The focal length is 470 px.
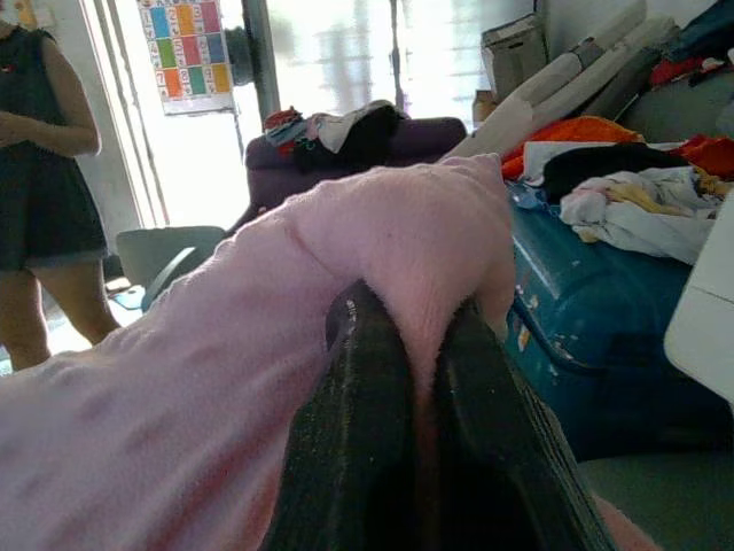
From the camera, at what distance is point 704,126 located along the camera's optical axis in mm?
963

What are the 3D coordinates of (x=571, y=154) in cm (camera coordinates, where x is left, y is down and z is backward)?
(-35.4, -20.2, -79.9)

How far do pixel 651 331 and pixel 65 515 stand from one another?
1.830 feet

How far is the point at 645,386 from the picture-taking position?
20.59 inches

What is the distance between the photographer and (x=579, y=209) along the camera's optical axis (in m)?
0.669

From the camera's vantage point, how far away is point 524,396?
0.204 ft

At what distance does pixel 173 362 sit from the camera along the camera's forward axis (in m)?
0.108

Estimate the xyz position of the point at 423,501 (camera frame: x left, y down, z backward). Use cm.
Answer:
(-0.8, 3.2, -6.5)

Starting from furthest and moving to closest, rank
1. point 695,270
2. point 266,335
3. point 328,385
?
point 695,270
point 266,335
point 328,385

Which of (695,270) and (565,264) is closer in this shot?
(695,270)

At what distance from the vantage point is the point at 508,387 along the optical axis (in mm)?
62

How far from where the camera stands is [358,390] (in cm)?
6.1

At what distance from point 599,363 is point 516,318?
0.189 meters

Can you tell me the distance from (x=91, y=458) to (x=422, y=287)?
0.079 m

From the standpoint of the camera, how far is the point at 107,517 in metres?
0.086

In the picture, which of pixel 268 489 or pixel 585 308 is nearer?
pixel 268 489

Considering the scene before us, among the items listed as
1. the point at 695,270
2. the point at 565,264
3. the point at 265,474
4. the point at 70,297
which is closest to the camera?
the point at 265,474

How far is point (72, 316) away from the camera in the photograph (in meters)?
1.295

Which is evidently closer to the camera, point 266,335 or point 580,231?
point 266,335

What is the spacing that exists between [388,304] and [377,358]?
0.045ft

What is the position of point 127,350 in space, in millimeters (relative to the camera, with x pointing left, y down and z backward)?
(60, 20, -118)

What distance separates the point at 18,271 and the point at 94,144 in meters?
0.374

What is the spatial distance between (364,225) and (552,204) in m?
0.762
